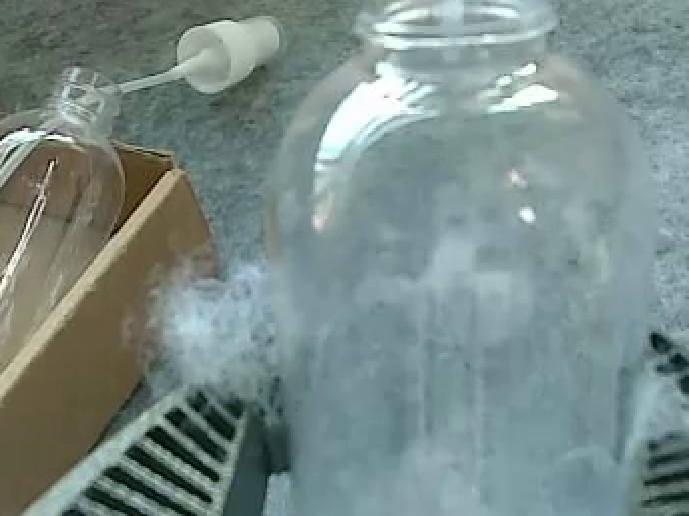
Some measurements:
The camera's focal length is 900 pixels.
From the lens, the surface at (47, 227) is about 24.7 cm away.
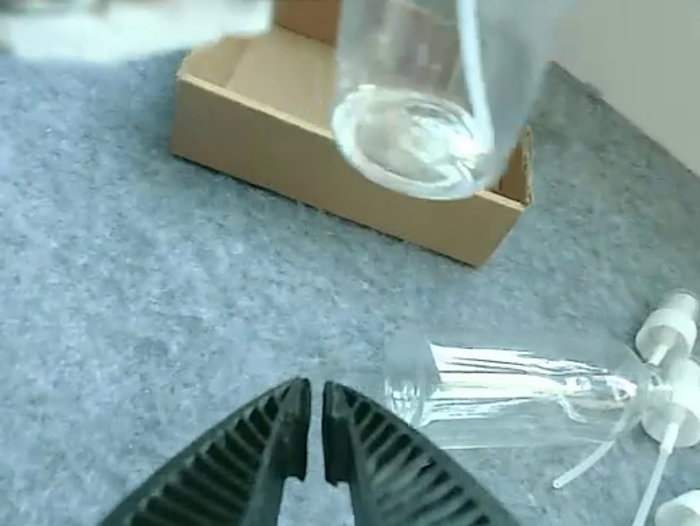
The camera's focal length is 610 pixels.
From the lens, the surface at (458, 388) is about 23.7 cm away.
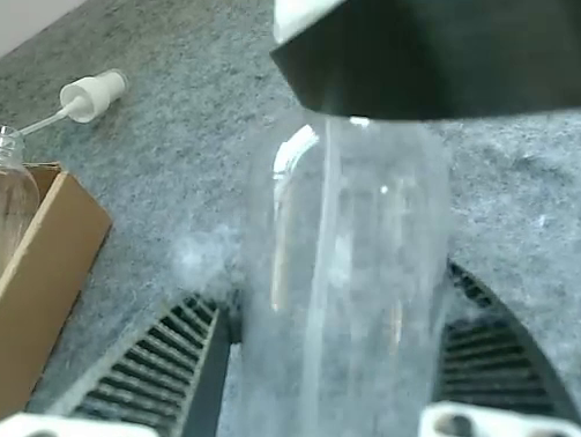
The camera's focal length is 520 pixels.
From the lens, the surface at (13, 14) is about 38.5 cm away.
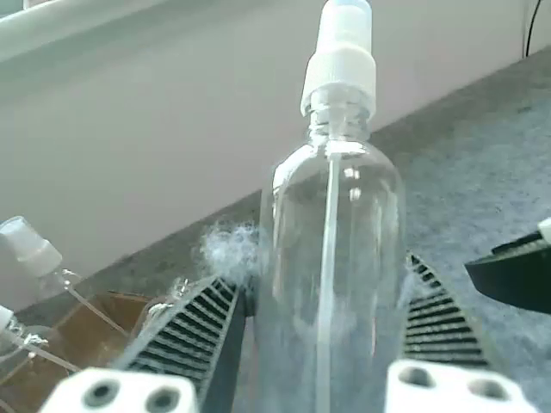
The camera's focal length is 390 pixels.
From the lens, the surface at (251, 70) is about 44.8 cm away.
